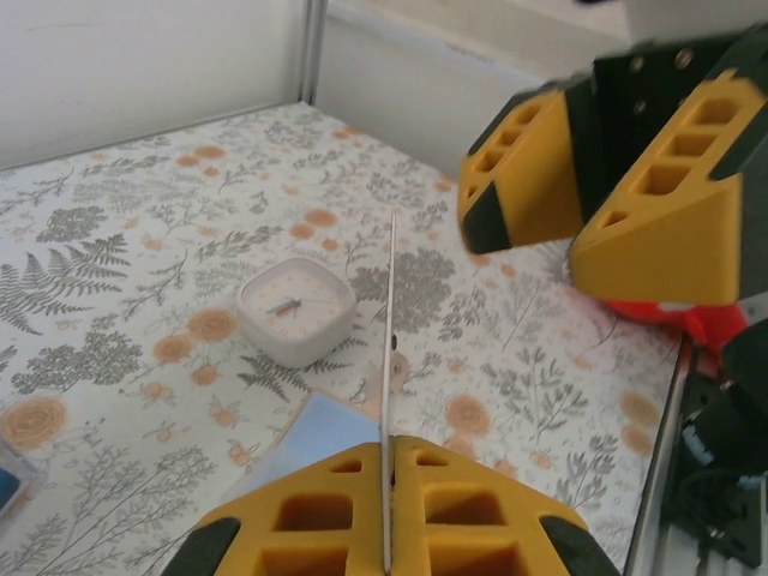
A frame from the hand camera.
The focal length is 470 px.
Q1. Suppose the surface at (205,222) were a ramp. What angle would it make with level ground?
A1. 0°

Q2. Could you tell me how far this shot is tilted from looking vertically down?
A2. 51°

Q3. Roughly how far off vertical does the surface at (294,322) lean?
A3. 81°

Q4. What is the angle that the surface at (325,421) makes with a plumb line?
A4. 87°

